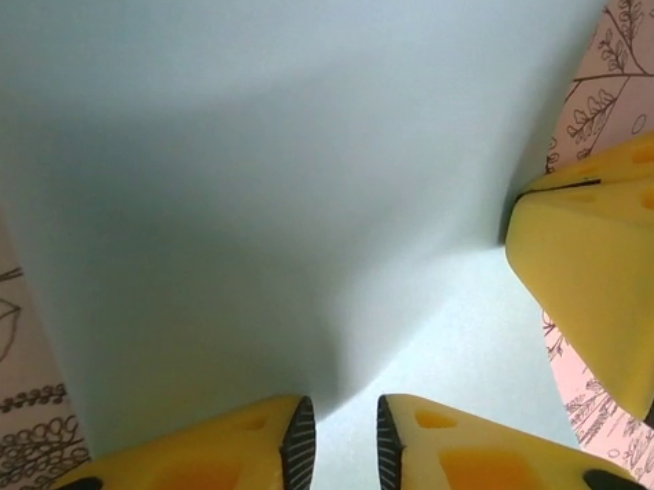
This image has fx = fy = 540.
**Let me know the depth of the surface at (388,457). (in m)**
The camera is 0.078 m from the surface at (388,457).

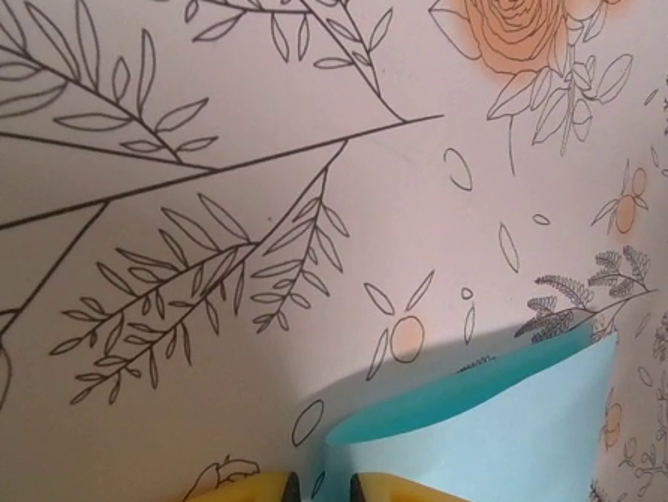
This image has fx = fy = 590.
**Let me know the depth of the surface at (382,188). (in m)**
The camera is 0.102 m from the surface at (382,188).

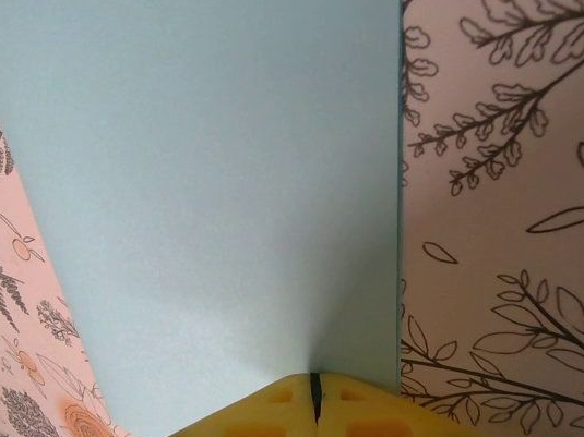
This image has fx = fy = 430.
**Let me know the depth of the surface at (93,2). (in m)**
The camera is 0.082 m from the surface at (93,2).

